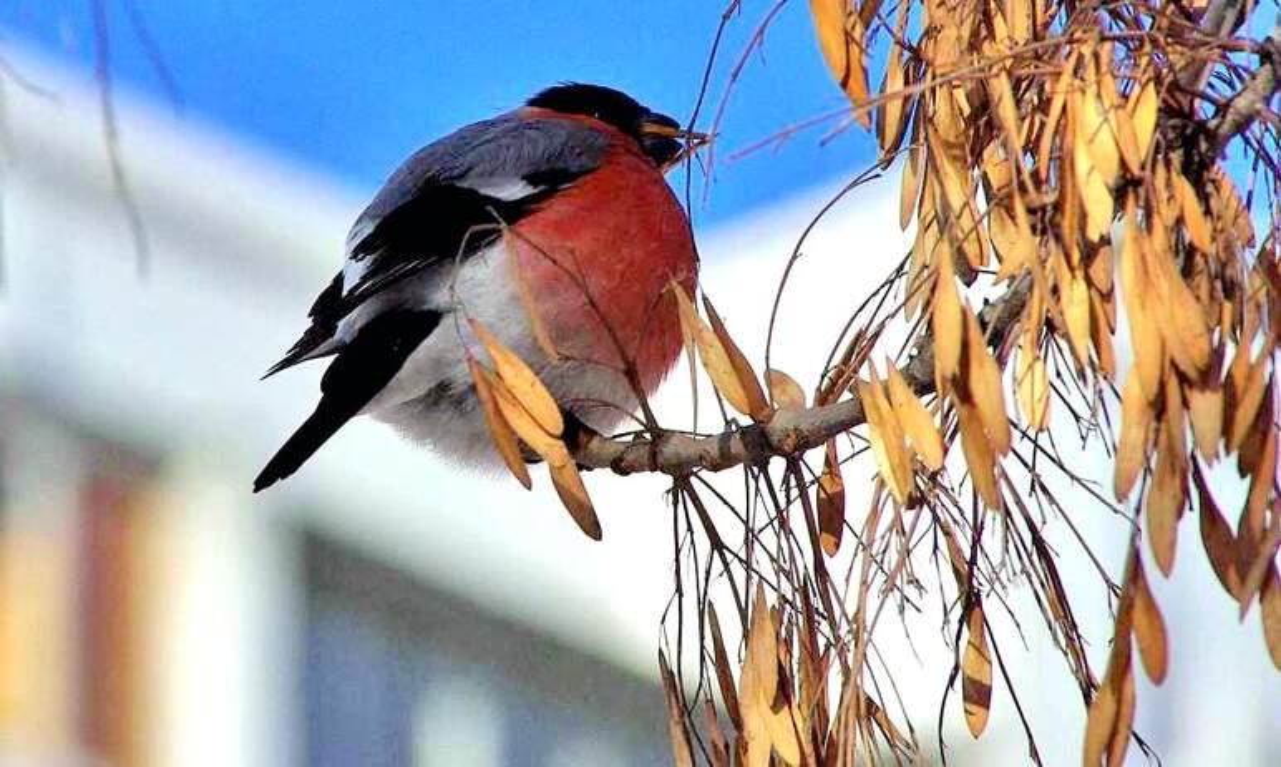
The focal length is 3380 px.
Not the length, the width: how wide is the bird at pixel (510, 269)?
Approximately 8.5 centimeters.
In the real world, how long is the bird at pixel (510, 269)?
Best guess, 14.3 centimeters.
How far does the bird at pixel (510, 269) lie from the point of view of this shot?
Roughly 78.9 centimeters from the viewpoint.
